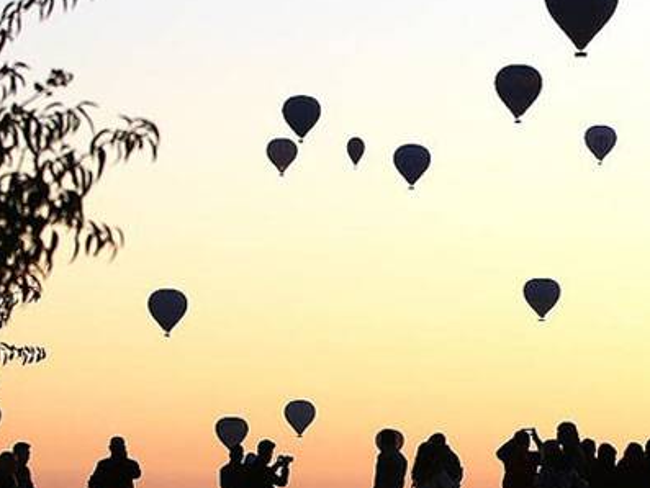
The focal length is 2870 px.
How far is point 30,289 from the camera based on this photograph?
25.3 meters

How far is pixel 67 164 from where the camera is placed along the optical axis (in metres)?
24.8

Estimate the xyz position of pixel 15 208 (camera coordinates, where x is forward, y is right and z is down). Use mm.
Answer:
(24568, -2653, -302)

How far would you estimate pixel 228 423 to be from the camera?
240ft

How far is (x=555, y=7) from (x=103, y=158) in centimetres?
3395

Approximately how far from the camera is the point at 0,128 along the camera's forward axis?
24.7m

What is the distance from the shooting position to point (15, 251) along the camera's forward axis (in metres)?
24.6

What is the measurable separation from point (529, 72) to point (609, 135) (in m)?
5.41

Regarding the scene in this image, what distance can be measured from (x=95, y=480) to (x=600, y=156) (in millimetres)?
35634

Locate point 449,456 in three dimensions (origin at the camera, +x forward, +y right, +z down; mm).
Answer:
(33094, 1432, 2442)

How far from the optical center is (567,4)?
5790 centimetres

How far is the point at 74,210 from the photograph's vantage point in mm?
24643

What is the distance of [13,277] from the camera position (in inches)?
973

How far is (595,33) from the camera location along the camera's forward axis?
5762cm

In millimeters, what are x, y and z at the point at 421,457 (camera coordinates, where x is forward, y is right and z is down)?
(33117, 1113, 2463)
